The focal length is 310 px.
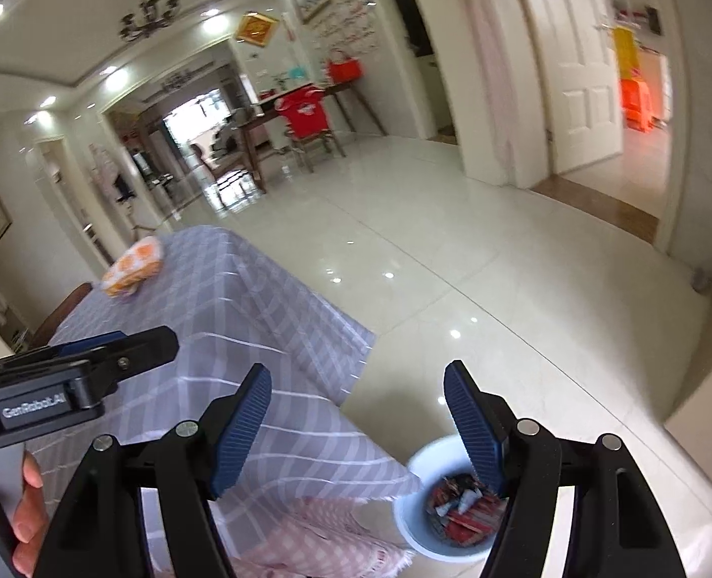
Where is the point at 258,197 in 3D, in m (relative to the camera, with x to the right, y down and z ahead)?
(-0.957, -0.901, 2.864)

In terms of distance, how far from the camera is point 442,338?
39.36 inches

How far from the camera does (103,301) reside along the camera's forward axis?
0.39 meters

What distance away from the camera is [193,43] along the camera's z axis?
2810 mm

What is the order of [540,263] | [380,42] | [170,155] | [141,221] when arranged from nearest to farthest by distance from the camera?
[540,263] → [380,42] → [141,221] → [170,155]

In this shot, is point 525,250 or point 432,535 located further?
point 525,250

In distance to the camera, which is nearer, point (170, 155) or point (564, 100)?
point (564, 100)

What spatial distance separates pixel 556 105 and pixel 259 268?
1.76m

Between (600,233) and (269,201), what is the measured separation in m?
2.48

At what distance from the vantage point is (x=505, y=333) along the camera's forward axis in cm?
92.2

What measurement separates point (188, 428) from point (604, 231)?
154.8 centimetres

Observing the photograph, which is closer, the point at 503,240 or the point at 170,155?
the point at 503,240

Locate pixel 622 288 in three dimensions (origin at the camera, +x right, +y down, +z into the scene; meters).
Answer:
(0.975, 0.000, 0.831)

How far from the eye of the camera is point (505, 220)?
4.408 feet

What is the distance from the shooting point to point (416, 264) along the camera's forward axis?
132.8 centimetres

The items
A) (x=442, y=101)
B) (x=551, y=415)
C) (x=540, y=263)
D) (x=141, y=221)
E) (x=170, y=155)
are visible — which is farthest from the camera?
(x=170, y=155)

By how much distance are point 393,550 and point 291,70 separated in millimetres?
4902

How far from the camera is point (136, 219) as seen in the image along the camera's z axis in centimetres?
363.3

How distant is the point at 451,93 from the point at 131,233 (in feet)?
14.24

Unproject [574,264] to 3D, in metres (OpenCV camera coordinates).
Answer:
(0.857, -0.094, 1.001)

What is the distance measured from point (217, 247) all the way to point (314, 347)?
20.7cm

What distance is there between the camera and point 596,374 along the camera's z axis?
686mm

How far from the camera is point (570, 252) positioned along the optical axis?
41.34 inches
